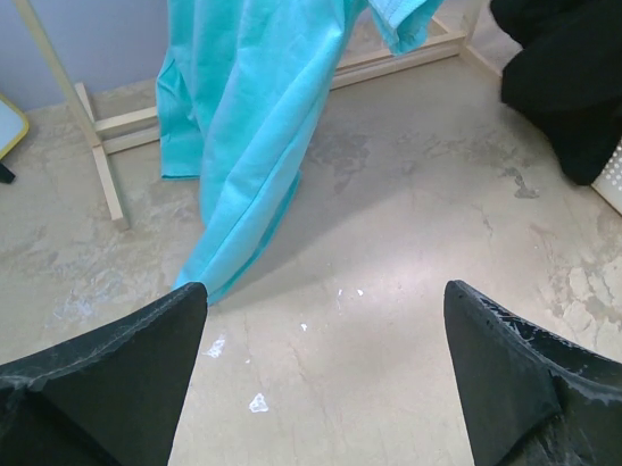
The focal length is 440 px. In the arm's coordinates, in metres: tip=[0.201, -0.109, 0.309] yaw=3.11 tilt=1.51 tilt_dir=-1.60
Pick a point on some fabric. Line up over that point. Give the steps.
Fabric: at (264, 13)
Where the gripper would land: (314, 461)
Gap right in the image ≈ -0.057 m
Gap up in the image ≈ 0.291 m
Image right, in the arm's axes = (cos(yaw), sin(yaw)) = (cos(3.11), sin(3.11)) = (-1.000, 0.032)
Image up, in the arm's axes = (-sin(yaw), cos(yaw)) = (-0.032, -1.000)
Move = gap right × image right + gap up × image up = -0.057 × (-1.000, 0.032) + 0.291 × (-0.032, -1.000) = (0.048, -0.293) m
New position = tip + move = (0.201, -0.109) + (0.048, -0.293) = (0.249, -0.402) m
Length of the move = √(0.048² + (-0.293)²) = 0.297 m
Lined up already (within 0.02 m)? 0.297 ≥ 0.02, so no
